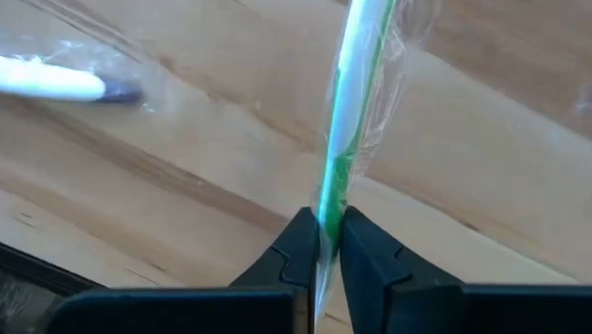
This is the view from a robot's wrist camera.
Operator: From the camera's point of view, which is nearer: the green-and-white toothbrush @ (347, 134) or pixel (562, 118)?
A. the green-and-white toothbrush @ (347, 134) B. pixel (562, 118)
Robot: A
Operator: The counter @ (489, 173) is it farther from camera than pixel (355, 214)?
A. Yes B. No
Robot: A
Operator: Depth reading at pixel (62, 252)?
A. 3.4 inches B. 6.8 inches C. 26.5 inches D. 13.4 inches
Robot: B
Operator: Find which of pixel (485, 56) and pixel (45, 118) lies farther from the camera.
A. pixel (485, 56) B. pixel (45, 118)
Robot: B
Operator: Tell me how far into the scene pixel (550, 137) sits, measured from the camera.
A. 2.9 inches B. 4.4 inches
Robot: B
Operator: I'm wondering how far the counter @ (489, 173) is from the green-and-white toothbrush @ (347, 134).
A. 1.9 inches B. 2.9 inches
Robot: B
Operator: I'd like the distance from the camera to pixel (383, 214).
A. 10.0 inches B. 2.8 inches C. 5.3 inches
Robot: C
Operator: Please compute the straight-line distance between pixel (562, 118) and pixel (550, 137). I need it in inches.
Robot: 0.3 inches
